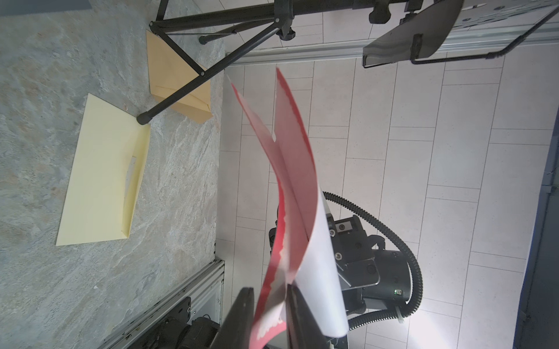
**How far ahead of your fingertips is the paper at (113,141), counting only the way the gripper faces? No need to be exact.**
Approximately 11 inches

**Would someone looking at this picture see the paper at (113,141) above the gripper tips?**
Yes

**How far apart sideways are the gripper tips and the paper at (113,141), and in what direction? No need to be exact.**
Left by 11 inches

